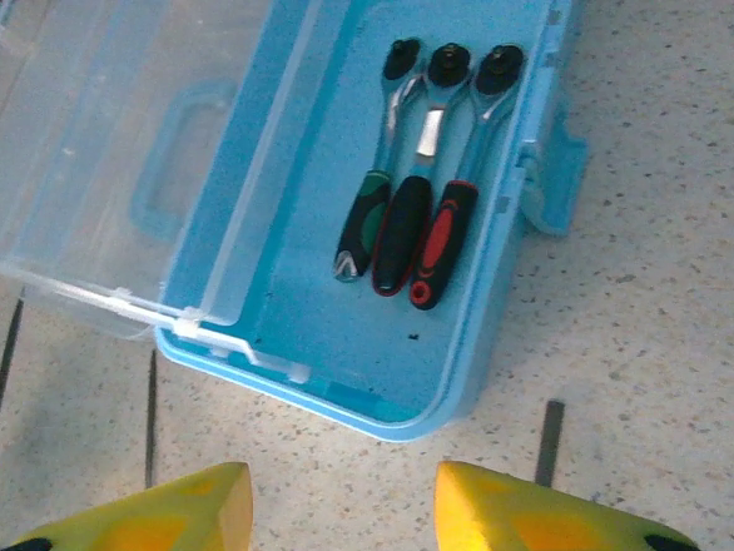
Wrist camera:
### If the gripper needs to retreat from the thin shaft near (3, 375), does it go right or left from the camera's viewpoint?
right

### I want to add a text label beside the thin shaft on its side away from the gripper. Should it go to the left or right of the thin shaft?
left

